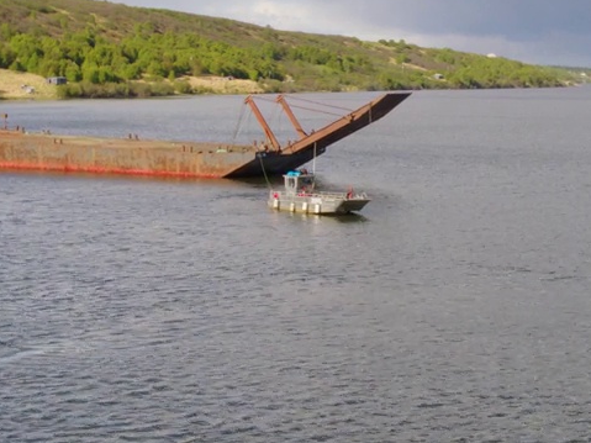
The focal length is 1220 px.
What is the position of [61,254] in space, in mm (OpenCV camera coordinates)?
(-10307, 1444, 54967)

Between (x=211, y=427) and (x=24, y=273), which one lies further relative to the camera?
(x=24, y=273)

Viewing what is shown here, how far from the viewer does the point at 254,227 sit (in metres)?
64.0

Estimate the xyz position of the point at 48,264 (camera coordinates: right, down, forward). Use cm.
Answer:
(-1033, 179, 5241)

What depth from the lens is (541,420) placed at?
102ft

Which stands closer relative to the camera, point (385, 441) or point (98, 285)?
point (385, 441)

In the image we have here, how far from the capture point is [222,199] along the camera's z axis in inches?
3010

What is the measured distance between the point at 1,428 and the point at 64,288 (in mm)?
17112

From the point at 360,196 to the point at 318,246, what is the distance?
384 inches

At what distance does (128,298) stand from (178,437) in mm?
16108

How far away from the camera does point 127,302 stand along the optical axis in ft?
147

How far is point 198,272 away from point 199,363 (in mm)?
14740

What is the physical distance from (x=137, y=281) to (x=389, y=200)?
2974cm

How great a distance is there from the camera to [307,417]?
31.4m

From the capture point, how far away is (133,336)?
130ft

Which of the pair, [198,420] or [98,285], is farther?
[98,285]

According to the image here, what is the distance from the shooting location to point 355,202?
6712 centimetres

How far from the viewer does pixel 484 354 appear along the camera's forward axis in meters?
37.2

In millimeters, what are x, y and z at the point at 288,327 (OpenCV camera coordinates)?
(-218, 3537, 41070)

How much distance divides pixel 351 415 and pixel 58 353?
10.5 metres

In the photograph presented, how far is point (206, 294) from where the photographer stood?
152ft
